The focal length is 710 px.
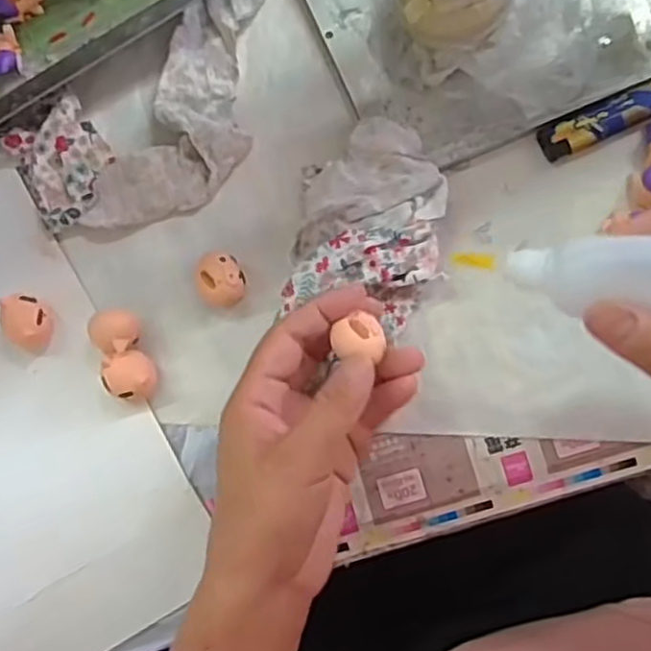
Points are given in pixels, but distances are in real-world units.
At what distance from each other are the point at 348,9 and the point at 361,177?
0.109 metres

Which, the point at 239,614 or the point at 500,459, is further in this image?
the point at 500,459

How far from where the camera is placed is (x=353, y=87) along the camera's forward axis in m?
0.406

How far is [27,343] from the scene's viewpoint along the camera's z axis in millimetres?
393

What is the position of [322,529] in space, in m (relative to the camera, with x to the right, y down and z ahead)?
(-0.001, 0.090, 0.323)

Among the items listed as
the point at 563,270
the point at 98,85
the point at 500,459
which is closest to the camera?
the point at 563,270

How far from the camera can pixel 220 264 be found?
38.5 centimetres

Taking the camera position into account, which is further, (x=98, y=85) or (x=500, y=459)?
(x=98, y=85)

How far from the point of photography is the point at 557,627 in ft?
1.334

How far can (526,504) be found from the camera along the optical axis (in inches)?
15.17

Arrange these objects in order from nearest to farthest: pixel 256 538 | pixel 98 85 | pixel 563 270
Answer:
pixel 563 270
pixel 256 538
pixel 98 85

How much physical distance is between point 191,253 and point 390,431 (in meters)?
0.151

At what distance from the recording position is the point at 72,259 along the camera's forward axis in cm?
40.9

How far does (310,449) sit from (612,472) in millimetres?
179

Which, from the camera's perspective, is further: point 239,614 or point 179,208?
point 179,208

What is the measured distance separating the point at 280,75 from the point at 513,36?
13.8 centimetres

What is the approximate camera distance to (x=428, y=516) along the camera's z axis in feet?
1.271

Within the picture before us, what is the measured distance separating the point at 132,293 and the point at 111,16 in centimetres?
16.5

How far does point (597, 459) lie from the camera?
382 mm

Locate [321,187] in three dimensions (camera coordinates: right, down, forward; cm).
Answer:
(-0.2, -7.7, 39.1)

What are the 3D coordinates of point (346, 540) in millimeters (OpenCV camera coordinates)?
(11, 114, 389)

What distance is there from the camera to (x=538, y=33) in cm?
39.3

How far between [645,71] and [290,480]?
11.90 inches
